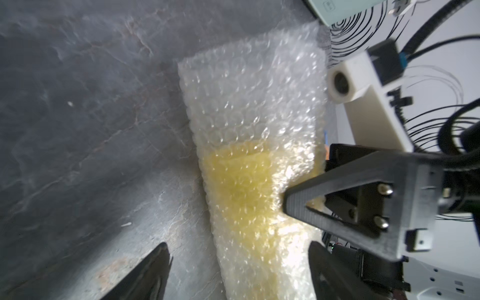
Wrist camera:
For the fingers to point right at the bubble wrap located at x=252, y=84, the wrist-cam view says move up.
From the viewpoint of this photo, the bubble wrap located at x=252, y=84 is 10.1 cm away.
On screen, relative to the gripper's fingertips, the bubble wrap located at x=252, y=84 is higher.
